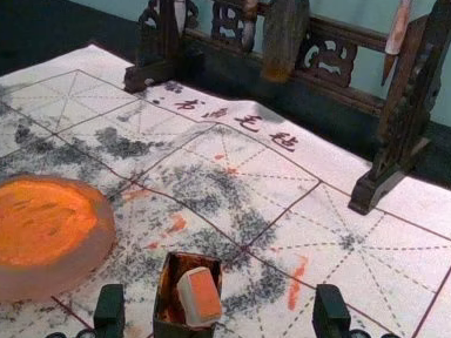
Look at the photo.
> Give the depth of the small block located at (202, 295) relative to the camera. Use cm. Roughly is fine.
17
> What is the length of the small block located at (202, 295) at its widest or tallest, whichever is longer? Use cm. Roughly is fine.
2
